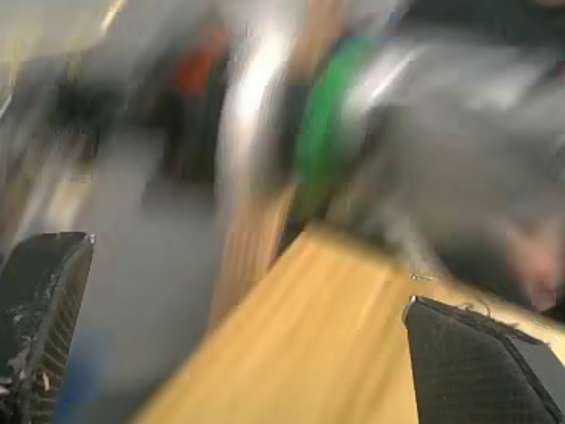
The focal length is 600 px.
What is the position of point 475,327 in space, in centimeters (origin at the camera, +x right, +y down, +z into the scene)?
(2.8, 1.7, 9.1)

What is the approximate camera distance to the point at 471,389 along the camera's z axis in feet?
0.288

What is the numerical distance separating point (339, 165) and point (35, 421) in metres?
0.156

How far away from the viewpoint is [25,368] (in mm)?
60

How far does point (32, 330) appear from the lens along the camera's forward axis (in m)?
0.064

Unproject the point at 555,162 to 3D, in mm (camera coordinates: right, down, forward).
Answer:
(80, -14, 189)

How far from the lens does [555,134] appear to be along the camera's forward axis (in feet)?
0.619

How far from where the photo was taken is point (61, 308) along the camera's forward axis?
72mm

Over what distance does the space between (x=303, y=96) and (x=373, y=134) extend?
0.028 meters

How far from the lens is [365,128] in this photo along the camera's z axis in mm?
204

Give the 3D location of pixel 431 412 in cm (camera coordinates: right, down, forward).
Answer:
(2.4, 3.3, 9.9)

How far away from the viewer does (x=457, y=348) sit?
0.094 metres

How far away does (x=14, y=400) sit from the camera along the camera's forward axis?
0.192 ft

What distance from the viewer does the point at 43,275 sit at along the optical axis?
7.3 centimetres
